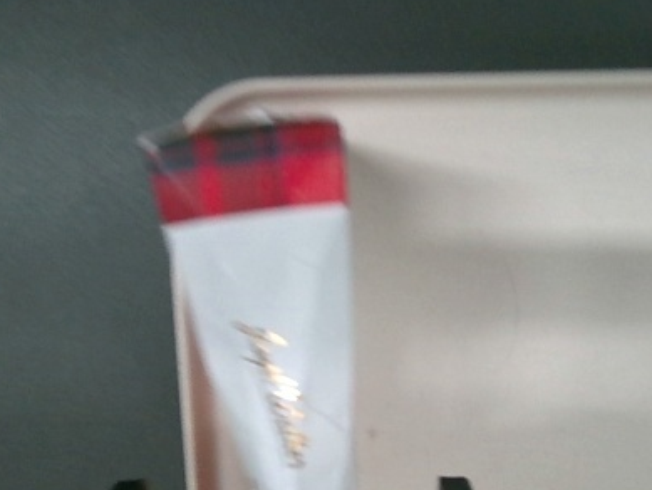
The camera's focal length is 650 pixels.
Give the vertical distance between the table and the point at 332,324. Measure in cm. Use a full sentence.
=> Relative to the table, the height of the point at 332,324 is 8 centimeters.
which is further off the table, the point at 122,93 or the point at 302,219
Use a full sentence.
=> Of the point at 122,93 and the point at 302,219, the point at 302,219 is higher.
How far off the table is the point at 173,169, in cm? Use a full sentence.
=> Measured up from the table, the point at 173,169 is at 8 centimeters.
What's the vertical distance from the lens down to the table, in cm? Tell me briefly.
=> The lens's height over the table is 24 centimeters.
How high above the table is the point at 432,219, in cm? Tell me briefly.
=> The point at 432,219 is 0 centimeters above the table.
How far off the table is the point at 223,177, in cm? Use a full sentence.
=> Measured up from the table, the point at 223,177 is at 8 centimeters.
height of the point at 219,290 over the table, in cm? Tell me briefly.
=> The point at 219,290 is 8 centimeters above the table.
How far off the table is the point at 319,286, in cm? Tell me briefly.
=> The point at 319,286 is 8 centimeters above the table.
